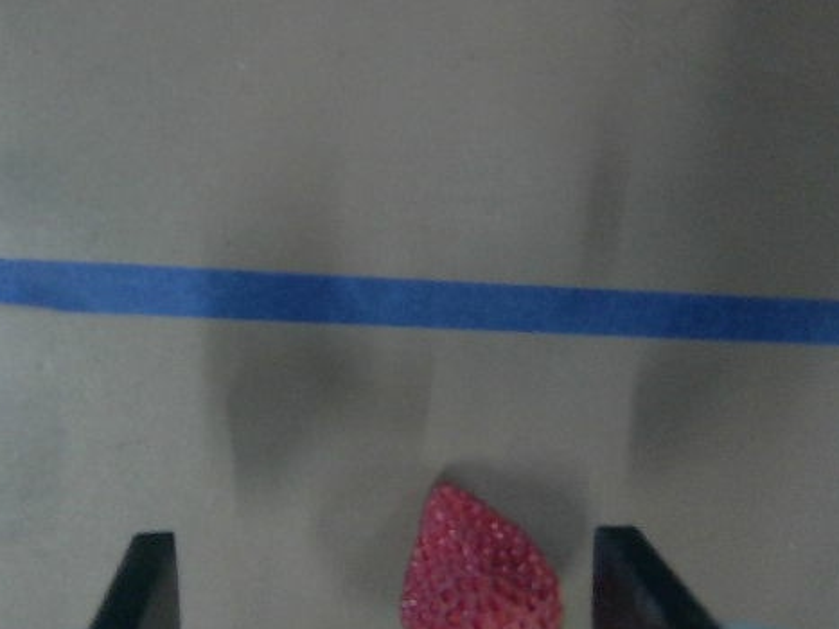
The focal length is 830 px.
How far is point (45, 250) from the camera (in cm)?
15.5
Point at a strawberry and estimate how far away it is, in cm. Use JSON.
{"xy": [482, 610], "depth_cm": 15.4}
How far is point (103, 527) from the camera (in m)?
0.172
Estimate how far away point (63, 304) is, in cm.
15.8
